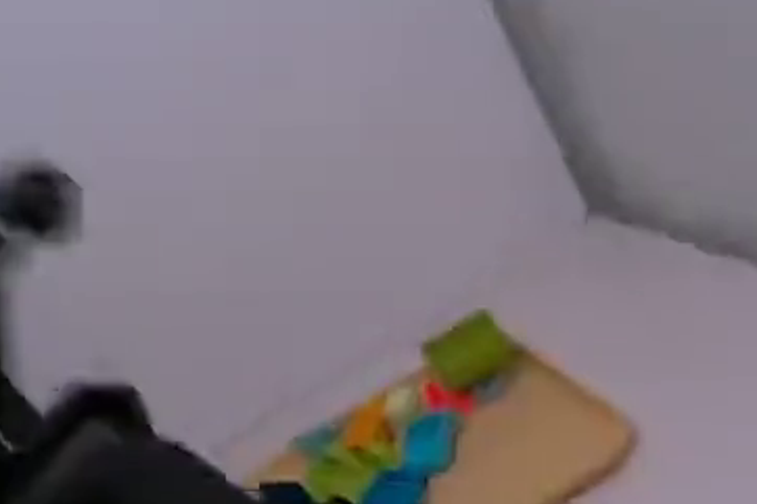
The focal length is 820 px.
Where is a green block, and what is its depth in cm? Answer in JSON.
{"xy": [469, 352], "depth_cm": 65.3}
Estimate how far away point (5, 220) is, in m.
0.119
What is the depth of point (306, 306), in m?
0.847
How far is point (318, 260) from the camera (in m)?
0.836
